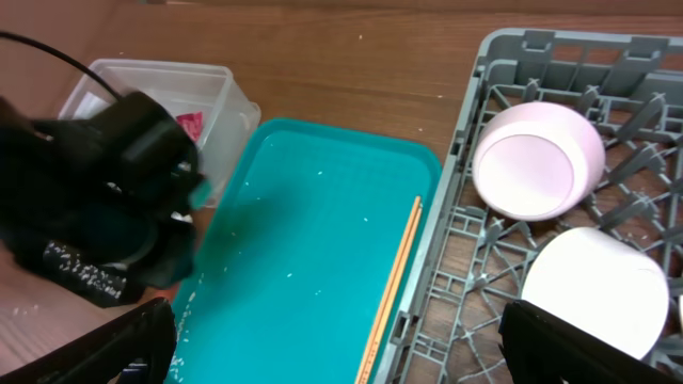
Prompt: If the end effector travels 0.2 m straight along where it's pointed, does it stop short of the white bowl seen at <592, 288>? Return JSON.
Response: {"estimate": false}

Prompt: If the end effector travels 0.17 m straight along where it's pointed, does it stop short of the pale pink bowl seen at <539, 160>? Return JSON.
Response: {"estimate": true}

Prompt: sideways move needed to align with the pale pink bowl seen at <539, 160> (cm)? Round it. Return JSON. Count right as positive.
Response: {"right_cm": 18}

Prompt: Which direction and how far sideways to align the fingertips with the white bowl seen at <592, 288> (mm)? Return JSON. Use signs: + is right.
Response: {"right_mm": 191}

